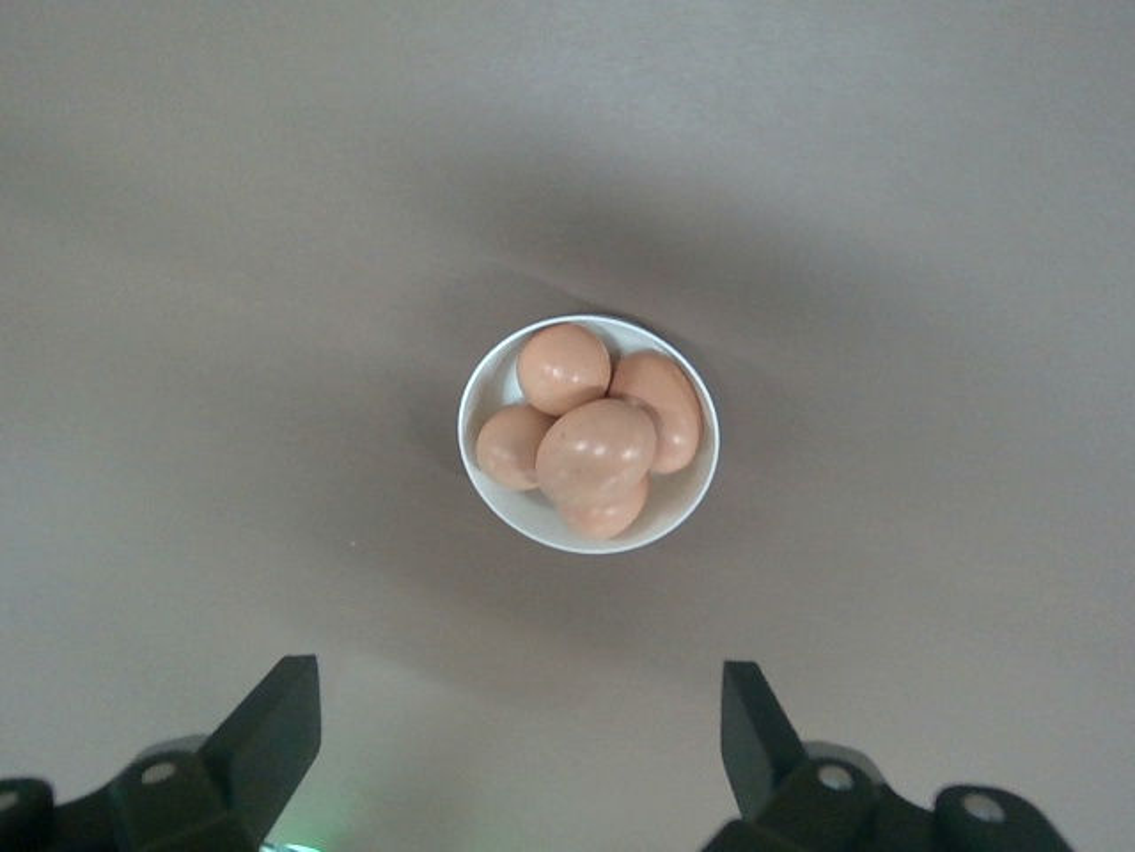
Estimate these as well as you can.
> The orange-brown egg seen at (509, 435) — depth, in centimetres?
31.6 cm
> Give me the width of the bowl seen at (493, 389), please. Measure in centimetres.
12.0 cm
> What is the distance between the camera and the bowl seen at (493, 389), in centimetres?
32.4 cm
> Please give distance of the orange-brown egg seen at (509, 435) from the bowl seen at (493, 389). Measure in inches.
1.0 in
